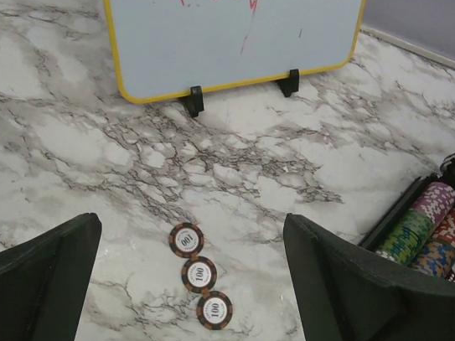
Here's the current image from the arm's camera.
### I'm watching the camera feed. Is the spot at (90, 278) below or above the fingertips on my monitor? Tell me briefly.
The spot at (90, 278) appears below the fingertips in the photo.

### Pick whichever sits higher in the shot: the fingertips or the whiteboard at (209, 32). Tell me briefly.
The whiteboard at (209, 32) is higher in the shot.

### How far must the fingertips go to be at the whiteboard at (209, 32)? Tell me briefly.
Estimated at 0.299 meters.

